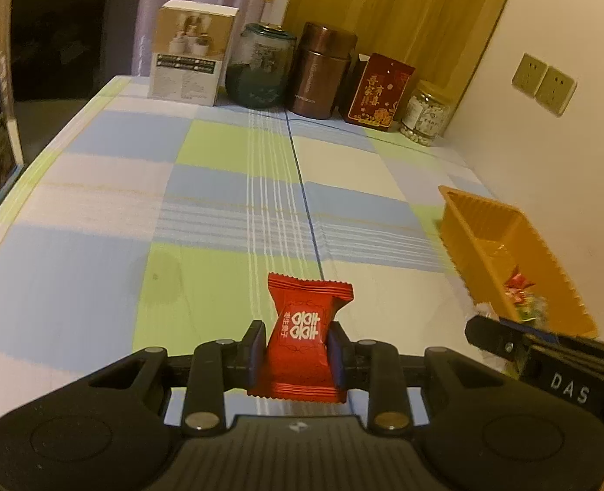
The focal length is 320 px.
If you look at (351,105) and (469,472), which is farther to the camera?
(351,105)

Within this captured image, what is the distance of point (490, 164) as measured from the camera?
2.156ft

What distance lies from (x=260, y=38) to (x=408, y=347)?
54.8 cm

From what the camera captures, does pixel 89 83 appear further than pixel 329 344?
Yes

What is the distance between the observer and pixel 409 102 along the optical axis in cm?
68.4

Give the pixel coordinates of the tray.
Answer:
(471, 222)

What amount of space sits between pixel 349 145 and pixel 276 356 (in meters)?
0.524

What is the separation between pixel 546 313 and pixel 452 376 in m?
0.426

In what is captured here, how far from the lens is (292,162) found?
492mm

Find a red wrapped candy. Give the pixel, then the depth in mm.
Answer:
[304, 337], 141 mm

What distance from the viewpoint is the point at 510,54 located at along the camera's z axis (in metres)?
0.554

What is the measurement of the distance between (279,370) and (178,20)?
563 millimetres

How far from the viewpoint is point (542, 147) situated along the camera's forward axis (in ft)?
1.668

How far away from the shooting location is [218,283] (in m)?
0.292

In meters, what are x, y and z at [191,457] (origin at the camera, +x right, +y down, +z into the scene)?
(-0.020, 0.039, 0.047)

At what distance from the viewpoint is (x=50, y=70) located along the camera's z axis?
0.548 meters

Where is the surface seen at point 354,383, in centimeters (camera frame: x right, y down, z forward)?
(1.8, 4.6, 10.1)

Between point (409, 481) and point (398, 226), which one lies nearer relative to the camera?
point (409, 481)

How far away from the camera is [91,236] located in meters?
0.279
